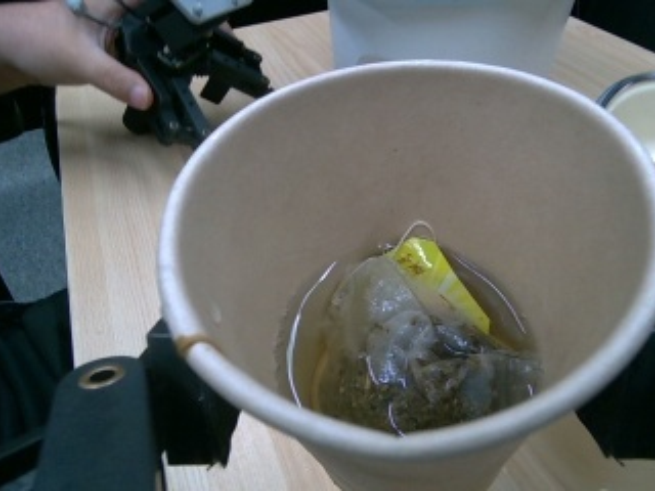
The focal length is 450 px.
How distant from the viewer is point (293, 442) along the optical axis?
0.21 metres

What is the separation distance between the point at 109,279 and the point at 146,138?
0.531 feet

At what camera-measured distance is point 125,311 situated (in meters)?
0.27

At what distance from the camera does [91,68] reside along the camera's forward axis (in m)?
0.31

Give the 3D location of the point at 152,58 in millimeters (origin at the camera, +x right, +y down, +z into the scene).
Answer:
(-118, -127, 310)

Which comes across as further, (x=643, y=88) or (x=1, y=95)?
(x=1, y=95)

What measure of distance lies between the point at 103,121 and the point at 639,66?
53.9cm

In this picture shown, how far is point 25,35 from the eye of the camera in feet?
1.02

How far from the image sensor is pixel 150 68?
1.007ft

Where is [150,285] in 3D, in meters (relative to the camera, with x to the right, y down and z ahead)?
(-0.108, 0.024, 0.281)

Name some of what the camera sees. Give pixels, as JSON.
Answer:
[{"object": "paper cup", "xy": [418, 297]}, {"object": "wet tea bag", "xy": [426, 354]}]

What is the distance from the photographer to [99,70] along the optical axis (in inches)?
12.04

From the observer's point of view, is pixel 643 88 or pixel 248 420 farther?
pixel 248 420

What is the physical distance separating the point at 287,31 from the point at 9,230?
3.923 feet

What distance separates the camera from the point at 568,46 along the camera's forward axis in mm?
484

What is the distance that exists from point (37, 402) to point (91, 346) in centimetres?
6.9

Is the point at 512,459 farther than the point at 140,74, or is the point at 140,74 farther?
the point at 140,74

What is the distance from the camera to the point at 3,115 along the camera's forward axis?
36.3 cm
